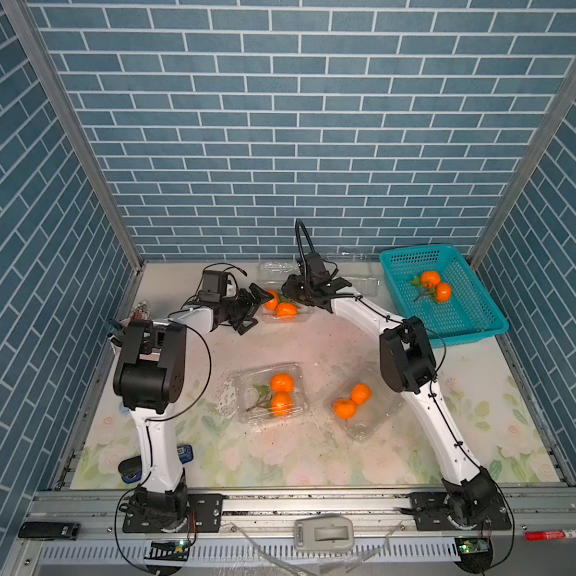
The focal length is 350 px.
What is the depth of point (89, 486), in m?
0.790
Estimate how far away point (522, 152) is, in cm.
96.6
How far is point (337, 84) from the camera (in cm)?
82.8
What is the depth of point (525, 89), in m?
0.846
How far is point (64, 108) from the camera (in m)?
0.847
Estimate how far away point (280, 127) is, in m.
0.913
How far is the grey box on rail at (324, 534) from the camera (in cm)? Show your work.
Endpoints: (294, 534), (354, 534)
True size: about 11.7 cm
Apparent size = 354 - 294 = 60 px
Depth = focal length * true size / apparent size = 350 * 11.7 / 60 = 68.2 cm
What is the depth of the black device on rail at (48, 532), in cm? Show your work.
Endpoints: (18, 532), (77, 532)
True size: about 11.2 cm
Apparent size = 77 - 18 = 59 px
Depth = focal length * true size / apparent size = 350 * 11.2 / 59 = 66.4 cm
